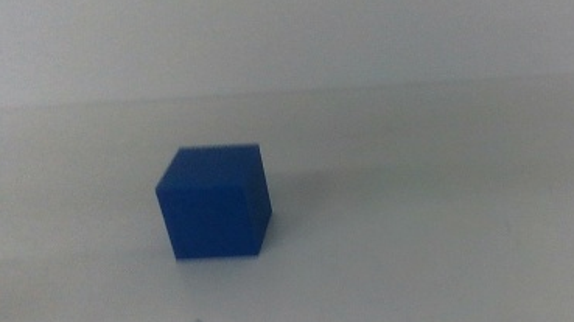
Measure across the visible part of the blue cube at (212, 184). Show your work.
True span ≈ 6.9 cm
Edges: (210, 146), (216, 256)
Span in pixels = √((216 − 210)² + (256 − 146)²) = 110 px
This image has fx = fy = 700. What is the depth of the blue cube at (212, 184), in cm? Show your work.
Distance = focal length × true span ÷ span in pixels = 700 × 6.9 ÷ 110 = 43.9 cm
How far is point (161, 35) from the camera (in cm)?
60.9
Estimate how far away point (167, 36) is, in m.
0.610
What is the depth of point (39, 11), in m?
0.598
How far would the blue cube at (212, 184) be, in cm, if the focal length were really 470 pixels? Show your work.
Distance = focal length × true span ÷ span in pixels = 470 × 6.9 ÷ 110 = 29.5 cm
